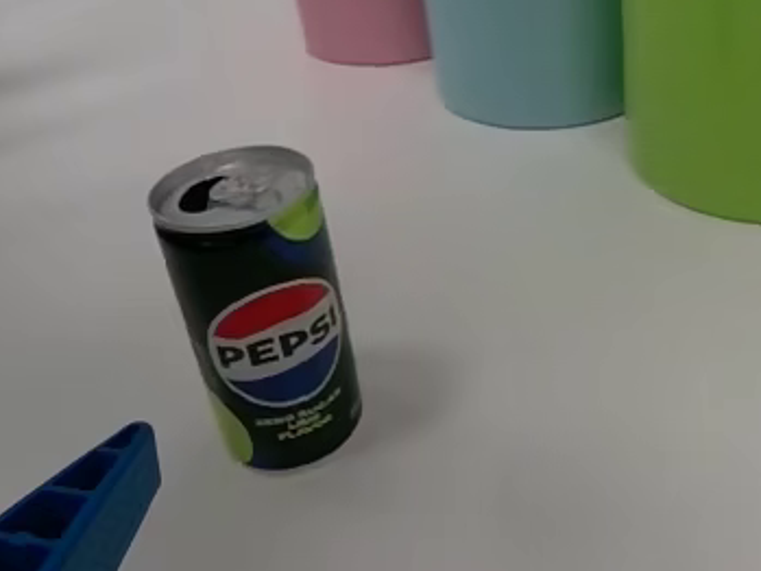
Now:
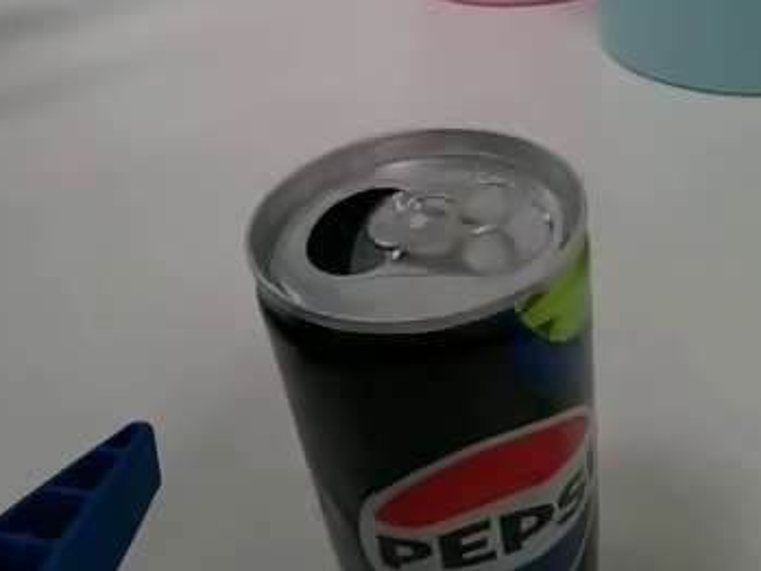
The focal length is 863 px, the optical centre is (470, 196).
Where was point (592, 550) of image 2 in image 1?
[346, 373]
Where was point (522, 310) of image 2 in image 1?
[272, 221]
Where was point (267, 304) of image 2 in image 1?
[156, 226]
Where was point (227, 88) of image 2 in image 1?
[154, 133]
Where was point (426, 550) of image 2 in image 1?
[241, 353]
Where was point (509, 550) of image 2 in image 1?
[285, 355]
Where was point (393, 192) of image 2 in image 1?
[225, 177]
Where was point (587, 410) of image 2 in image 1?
[326, 283]
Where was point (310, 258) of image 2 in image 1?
[180, 207]
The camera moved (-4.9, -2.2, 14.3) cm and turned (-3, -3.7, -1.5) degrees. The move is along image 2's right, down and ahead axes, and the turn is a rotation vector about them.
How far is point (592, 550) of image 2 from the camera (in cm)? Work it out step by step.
In image 1: (346, 373)
Lens distortion: small
Corrected for the turn = (346, 373) rotated by (3, 3.7, 1.5) degrees = (399, 323)
Parallax in y = 323 - 550 = -227 px
Pixels from centre = 323 - 196 = 127 px
Depth = (focal length × move down - pixels from centre × move ahead) / parallax = (863 × (-2.2) - 127 × 14.3) / (-227) = (-1898.6 - 1816.1) / (-227) = -3714.7 / (-227) = 16.4 cm
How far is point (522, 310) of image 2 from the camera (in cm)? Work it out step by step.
In image 1: (272, 221)
Lens distortion: small
Corrected for the turn = (272, 221) rotated by (3, 3.7, 1.5) degrees = (330, 171)
Parallax in x = 330 - 522 = -192 px
Pixels from centre = 330 - 470 = -140 px
Depth = (focal length × move right - pixels from centre × move ahead) / parallax = (863 × (-4.9) - (-140) × 14.3) / (-192) = (-4228.7 - (-2002)) / (-192) = -2226.7 / (-192) = 11.6 cm
